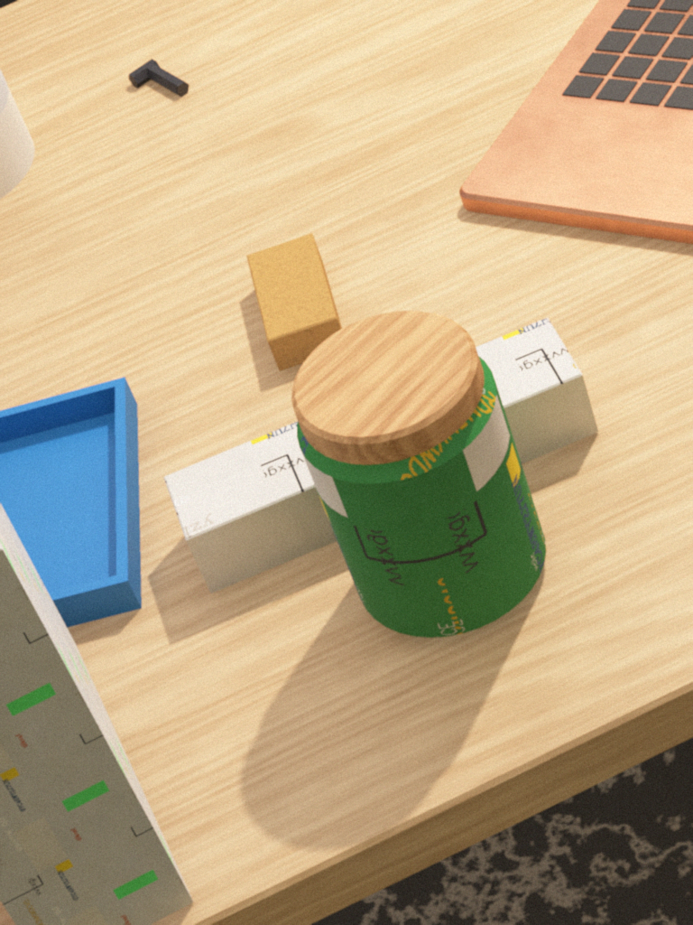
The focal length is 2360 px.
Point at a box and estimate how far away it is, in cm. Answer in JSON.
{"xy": [293, 299], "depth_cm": 111.9}
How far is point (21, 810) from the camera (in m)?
0.841
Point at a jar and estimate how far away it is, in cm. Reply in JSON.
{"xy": [419, 473], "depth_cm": 89.6}
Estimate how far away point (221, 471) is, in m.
1.022
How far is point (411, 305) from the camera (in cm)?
112.4
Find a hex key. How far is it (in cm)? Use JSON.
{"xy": [158, 77], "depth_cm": 131.8}
